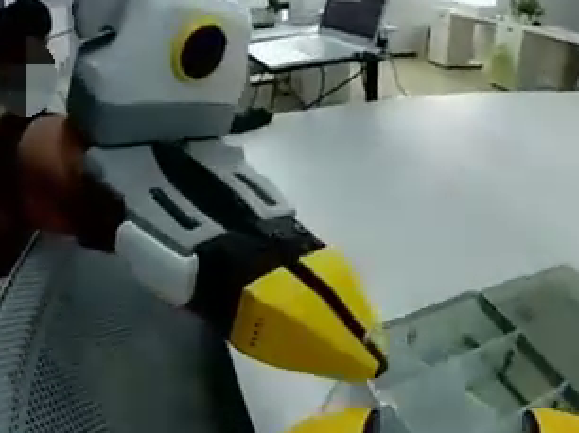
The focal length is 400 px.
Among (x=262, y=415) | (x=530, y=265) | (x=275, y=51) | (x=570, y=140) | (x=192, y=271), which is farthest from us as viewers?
(x=275, y=51)

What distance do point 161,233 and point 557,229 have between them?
460 mm

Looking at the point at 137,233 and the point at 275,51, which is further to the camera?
the point at 275,51

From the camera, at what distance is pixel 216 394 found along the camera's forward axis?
292 mm

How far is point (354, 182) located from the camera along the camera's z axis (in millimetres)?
548

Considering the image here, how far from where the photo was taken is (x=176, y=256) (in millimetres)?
125

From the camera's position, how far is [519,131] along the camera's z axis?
0.685m

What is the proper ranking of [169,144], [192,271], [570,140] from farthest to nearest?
[570,140] > [169,144] > [192,271]

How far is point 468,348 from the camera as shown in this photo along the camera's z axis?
29.0cm

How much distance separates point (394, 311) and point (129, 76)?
0.291 meters

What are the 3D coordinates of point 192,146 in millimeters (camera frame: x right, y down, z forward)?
(-46, -31, 179)

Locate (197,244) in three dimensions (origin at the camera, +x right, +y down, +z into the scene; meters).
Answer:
(-0.030, 0.009, 0.128)

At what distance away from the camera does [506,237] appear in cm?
40.6

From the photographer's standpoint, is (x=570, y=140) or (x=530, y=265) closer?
(x=530, y=265)

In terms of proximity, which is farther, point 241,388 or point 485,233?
point 485,233

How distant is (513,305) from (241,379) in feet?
0.768

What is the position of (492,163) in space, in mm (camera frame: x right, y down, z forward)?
(317, -88, 566)

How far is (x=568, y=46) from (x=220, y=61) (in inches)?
178.14

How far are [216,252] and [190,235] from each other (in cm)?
1.1

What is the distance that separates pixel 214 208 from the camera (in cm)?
17.1

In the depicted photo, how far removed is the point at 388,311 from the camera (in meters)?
0.341

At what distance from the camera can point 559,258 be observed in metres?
0.361

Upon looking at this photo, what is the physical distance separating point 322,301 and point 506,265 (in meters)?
0.320
